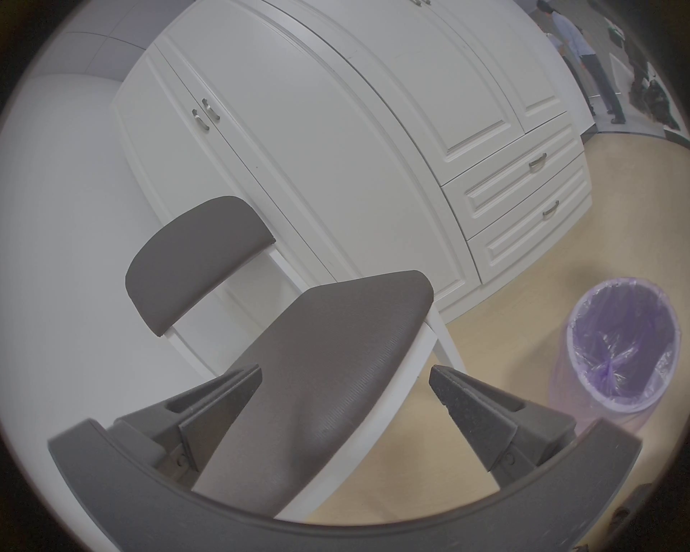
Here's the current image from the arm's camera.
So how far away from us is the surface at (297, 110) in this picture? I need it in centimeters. about 37.7 centimeters
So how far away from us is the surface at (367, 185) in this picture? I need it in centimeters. about 45.4 centimeters
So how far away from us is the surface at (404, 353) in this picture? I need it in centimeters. about 15.6 centimeters
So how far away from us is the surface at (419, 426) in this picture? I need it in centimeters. about 40.2 centimeters
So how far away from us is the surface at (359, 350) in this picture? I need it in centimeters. about 16.6 centimeters
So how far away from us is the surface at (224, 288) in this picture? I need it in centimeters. about 58.8 centimeters
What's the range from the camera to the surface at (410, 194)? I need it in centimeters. about 45.7 centimeters
